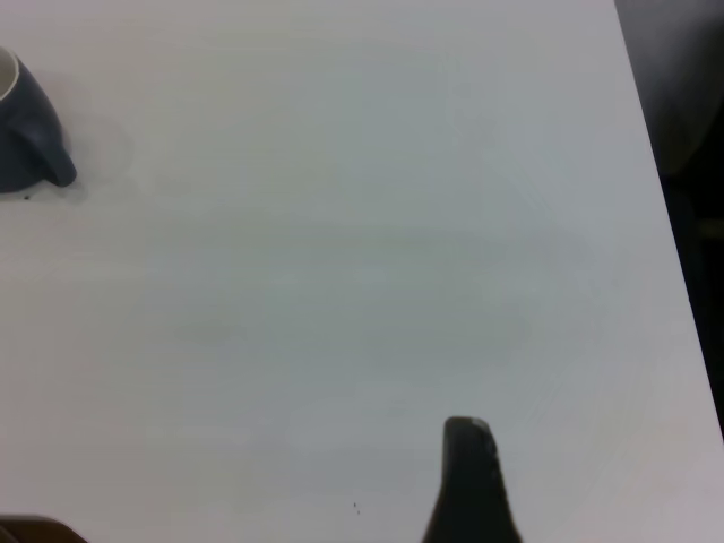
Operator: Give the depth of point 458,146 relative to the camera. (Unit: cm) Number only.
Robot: 58.6
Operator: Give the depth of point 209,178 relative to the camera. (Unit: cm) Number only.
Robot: 56.4
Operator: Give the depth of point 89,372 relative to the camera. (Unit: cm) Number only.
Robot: 48.1
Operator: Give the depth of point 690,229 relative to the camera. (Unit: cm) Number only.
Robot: 84.1
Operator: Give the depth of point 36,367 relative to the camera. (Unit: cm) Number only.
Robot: 48.2
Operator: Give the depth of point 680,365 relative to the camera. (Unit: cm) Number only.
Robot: 49.5
